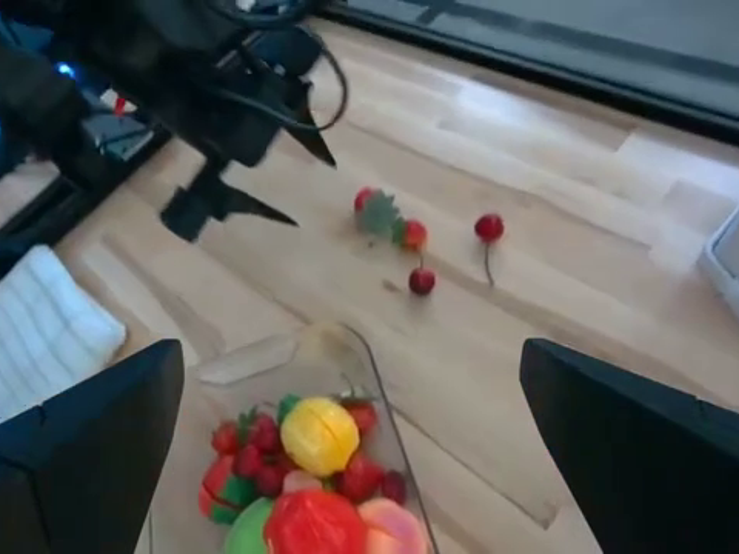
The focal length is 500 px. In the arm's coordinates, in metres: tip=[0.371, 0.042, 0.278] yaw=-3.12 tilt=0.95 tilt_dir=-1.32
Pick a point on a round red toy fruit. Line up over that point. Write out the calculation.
Round red toy fruit: pixel (316, 525)
Where the gripper would land: (462, 510)
Gap right in the image ≈ -0.079 m
Gap up in the image ≈ -0.014 m
Image right, in the arm's axes = (cos(yaw), sin(yaw)) = (cos(-3.12), sin(-3.12)) = (-1.000, -0.022)
Image up, in the arm's axes = (-sin(yaw), cos(yaw)) = (0.022, -1.000)
Move = gap right * image right + gap up * image up = -0.079 * (-1.000, -0.022) + (-0.014) * (0.022, -1.000) = (0.079, 0.016) m
Target = tip + move = (0.371, 0.042) + (0.079, 0.016) = (0.450, 0.058) m
Distance to move = sqrt(0.079^2 + 0.016^2) = 0.081 m
Lined up to begin with (within 0.02 m)? 0.081 >= 0.02, so no
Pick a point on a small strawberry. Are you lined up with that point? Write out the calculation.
Small strawberry: pixel (248, 462)
Where the gripper would land: (462, 510)
Gap right in the image ≈ -0.140 m
Gap up in the image ≈ 0.030 m
Image right, in the arm's axes = (cos(yaw), sin(yaw)) = (cos(-3.12), sin(-3.12)) = (-1.000, -0.022)
Image up, in the arm's axes = (-sin(yaw), cos(yaw)) = (0.022, -1.000)
Move = gap right * image right + gap up * image up = -0.140 * (-1.000, -0.022) + 0.030 * (0.022, -1.000) = (0.141, -0.027) m
Target = tip + move = (0.371, 0.042) + (0.141, -0.027) = (0.512, 0.015) m
Distance to move = sqrt(0.141^2 + (-0.027)^2) = 0.144 m
Lined up (within 0.02 m)? 0.144 >= 0.02, so no
